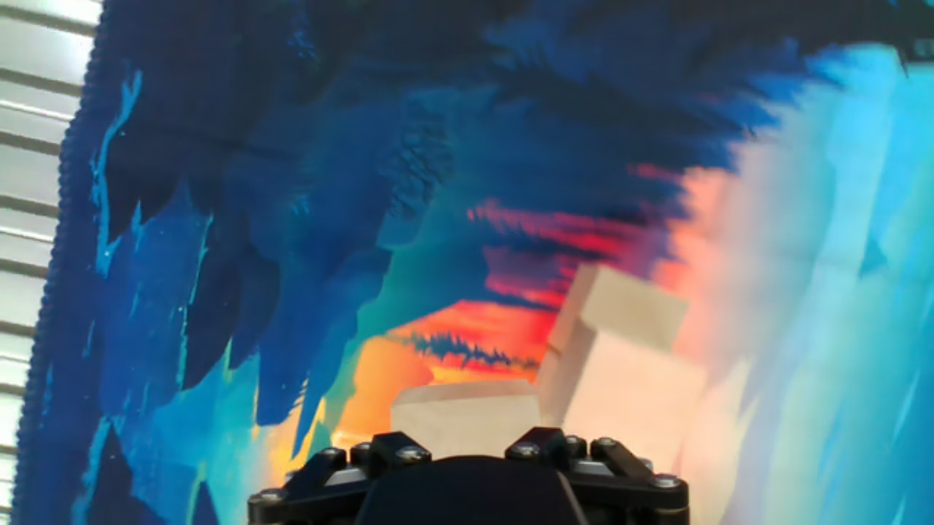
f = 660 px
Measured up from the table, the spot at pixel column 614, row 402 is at 0.117 m.
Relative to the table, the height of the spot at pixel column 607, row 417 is 0.117 m.
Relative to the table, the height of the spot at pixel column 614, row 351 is 0.118 m.
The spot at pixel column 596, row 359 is 0.117 m above the table.
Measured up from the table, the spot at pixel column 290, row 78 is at 0.000 m.
